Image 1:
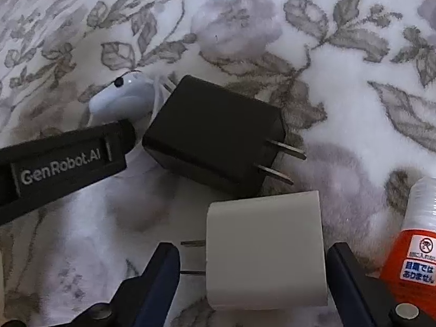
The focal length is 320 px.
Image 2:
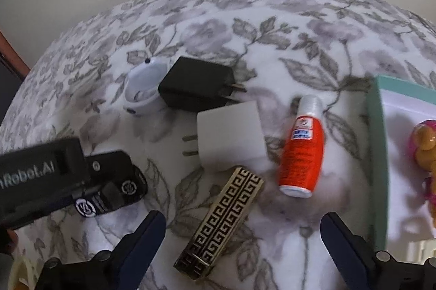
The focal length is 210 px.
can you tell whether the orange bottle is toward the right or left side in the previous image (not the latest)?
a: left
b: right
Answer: b
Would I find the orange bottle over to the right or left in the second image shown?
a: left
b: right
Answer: b
